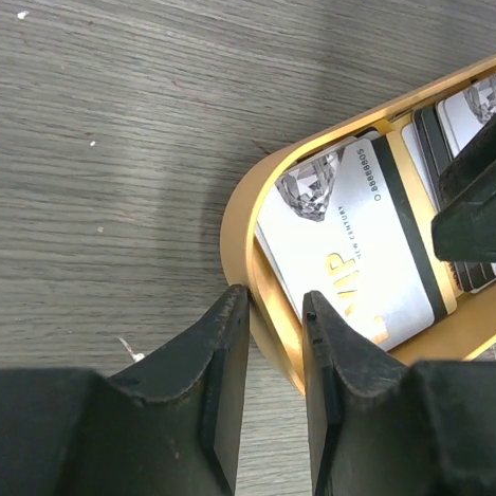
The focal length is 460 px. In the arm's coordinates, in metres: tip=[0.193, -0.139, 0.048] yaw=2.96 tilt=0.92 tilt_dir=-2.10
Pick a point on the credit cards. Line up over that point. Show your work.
Credit cards: pixel (351, 242)
Spot straight below the gripper: (273, 299)
Error right in the picture ≈ 0.044 m
Error up in the picture ≈ 0.017 m
Picture right, in the arm's axes = (cos(yaw), sin(yaw)) = (cos(2.96), sin(2.96)) = (-0.984, 0.181)
Picture up, in the arm's axes = (-sin(yaw), cos(yaw)) = (-0.181, -0.984)
Move = error right · picture right + error up · picture up = 0.044 · (-0.984, 0.181) + 0.017 · (-0.181, -0.984) = (-0.046, -0.009) m
Goal = tip + move = (0.193, -0.139) + (-0.046, -0.009) = (0.147, -0.148) m
Distance to move = √((-0.046)² + (-0.009)²) = 0.047 m
Lined up before moving (within 0.02 m)? 0.047 ≥ 0.02, so no
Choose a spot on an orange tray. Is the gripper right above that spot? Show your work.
Orange tray: pixel (239, 217)
Spot straight below the gripper: (273, 299)
Error right in the picture ≈ -0.009 m
Error up in the picture ≈ 0.027 m
Picture right, in the arm's axes = (cos(yaw), sin(yaw)) = (cos(2.96), sin(2.96)) = (-0.984, 0.181)
Picture up, in the arm's axes = (-sin(yaw), cos(yaw)) = (-0.181, -0.984)
Move = error right · picture right + error up · picture up = -0.009 · (-0.984, 0.181) + 0.027 · (-0.181, -0.984) = (0.004, -0.028) m
Goal = tip + move = (0.193, -0.139) + (0.004, -0.028) = (0.197, -0.167) m
Distance to move = √(0.004² + (-0.028)²) = 0.028 m
Lined up (within 0.02 m)? 0.028 ≥ 0.02, so no
